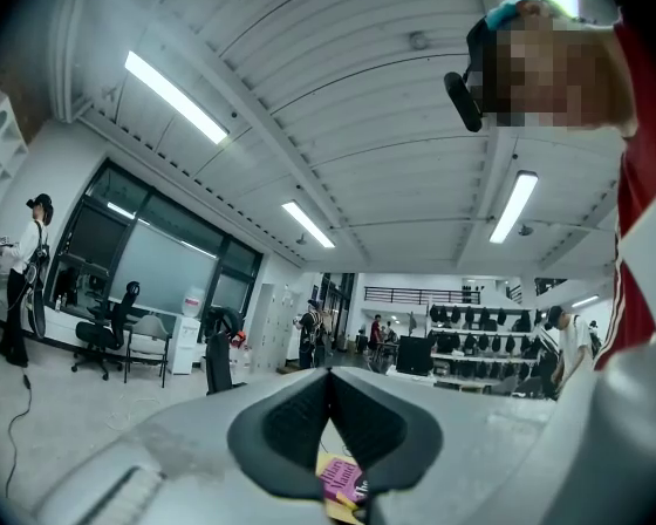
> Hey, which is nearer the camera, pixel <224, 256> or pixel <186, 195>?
pixel <186, 195>
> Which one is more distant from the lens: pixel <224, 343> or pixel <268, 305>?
pixel <268, 305>
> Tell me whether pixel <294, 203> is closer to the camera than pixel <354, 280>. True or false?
true
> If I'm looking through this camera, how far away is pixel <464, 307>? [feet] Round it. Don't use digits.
eight feet
